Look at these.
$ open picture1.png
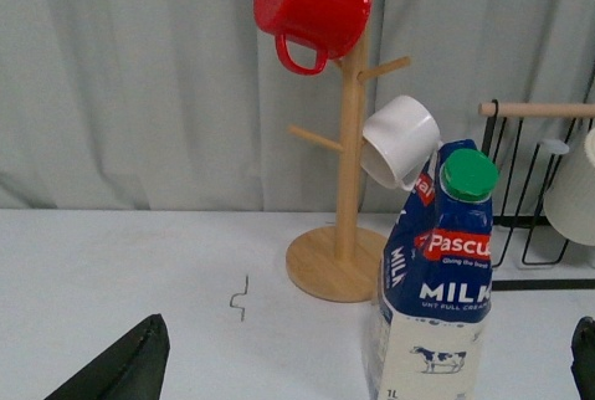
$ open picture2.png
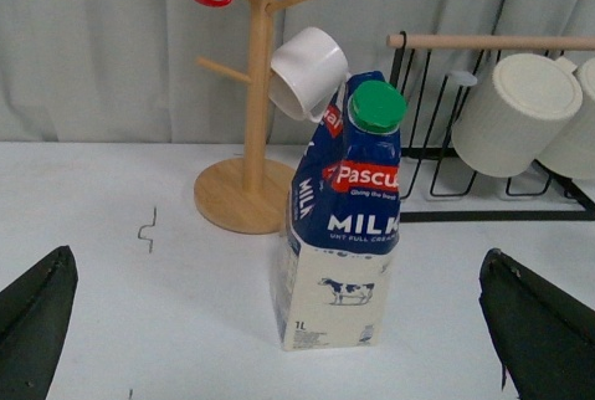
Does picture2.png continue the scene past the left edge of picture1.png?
no
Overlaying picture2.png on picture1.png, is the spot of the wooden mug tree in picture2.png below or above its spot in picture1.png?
above
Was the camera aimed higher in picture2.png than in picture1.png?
no
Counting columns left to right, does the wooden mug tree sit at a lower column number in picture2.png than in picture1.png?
yes
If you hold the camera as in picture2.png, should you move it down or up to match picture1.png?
up
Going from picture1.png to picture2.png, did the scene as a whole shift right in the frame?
no
